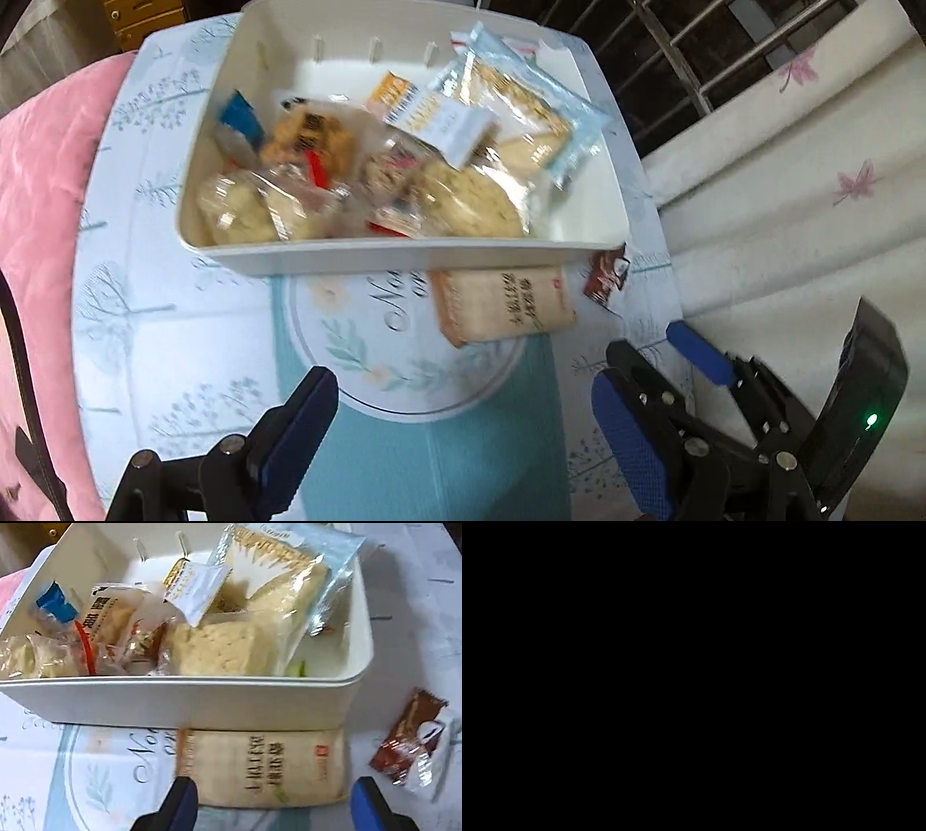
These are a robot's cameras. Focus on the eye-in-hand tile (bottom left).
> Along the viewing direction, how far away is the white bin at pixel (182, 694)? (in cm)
20.9cm
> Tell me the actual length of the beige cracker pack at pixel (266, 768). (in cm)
12.7cm
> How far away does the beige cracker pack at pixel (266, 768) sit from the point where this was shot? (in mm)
240mm
